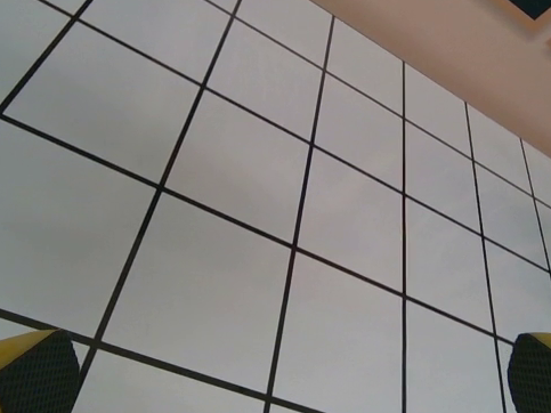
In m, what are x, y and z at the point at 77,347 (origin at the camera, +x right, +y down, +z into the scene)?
(-0.097, 0.069, 0.225)

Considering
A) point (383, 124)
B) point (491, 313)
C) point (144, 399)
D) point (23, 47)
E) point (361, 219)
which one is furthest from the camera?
point (383, 124)

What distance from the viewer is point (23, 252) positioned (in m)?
0.23

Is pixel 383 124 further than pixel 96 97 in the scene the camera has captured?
Yes

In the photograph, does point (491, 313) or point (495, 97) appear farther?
point (495, 97)

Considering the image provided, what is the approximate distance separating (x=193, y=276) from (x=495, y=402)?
0.25 m

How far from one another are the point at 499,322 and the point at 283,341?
0.718 ft

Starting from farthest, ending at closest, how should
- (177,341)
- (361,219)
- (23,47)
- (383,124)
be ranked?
(383,124)
(361,219)
(23,47)
(177,341)

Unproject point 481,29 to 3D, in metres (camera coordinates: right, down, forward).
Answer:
(0.233, -0.200, 0.492)

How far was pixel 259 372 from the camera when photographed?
0.27m

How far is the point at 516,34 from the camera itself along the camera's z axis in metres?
0.49

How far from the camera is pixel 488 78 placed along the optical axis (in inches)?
21.26

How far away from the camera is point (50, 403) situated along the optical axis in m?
0.09

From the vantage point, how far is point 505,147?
546mm

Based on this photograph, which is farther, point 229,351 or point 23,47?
point 23,47

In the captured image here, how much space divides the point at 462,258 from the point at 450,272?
0.03 meters

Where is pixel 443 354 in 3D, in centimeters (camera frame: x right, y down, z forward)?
(12.7, 11.2, 34.2)

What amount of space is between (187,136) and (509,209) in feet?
1.19

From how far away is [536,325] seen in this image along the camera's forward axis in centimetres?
41.3

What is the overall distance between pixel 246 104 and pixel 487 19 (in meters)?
0.31

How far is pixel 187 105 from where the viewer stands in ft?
1.08

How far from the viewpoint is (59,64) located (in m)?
0.29

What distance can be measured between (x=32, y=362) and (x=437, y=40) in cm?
53.5
